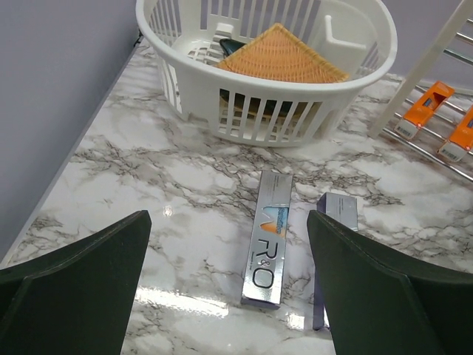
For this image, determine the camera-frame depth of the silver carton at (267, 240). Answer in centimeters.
roughly 37.8 cm

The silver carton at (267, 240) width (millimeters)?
roughly 46 mm

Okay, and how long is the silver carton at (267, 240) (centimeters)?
roughly 18.5 cm

